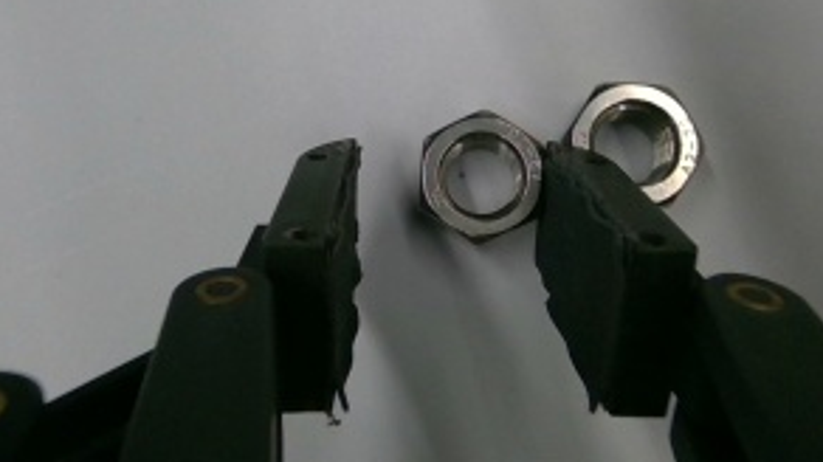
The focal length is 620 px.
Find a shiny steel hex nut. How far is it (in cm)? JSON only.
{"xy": [483, 133], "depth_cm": 10.9}
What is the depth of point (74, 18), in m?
0.13
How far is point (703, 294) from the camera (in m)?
0.06
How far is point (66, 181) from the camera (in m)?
0.13
